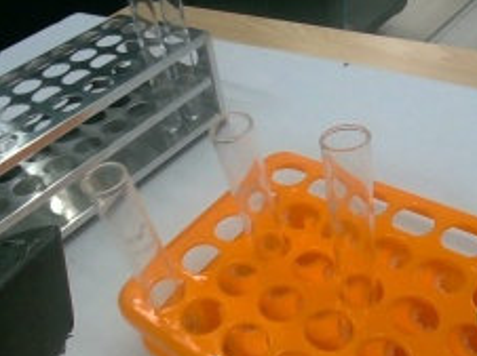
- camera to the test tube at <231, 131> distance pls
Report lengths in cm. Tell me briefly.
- Relative to the camera, the test tube at <231, 131> sits at a depth of 15.3 cm.
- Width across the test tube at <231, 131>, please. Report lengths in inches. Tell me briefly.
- For the test tube at <231, 131>, the width is 0.5 in.
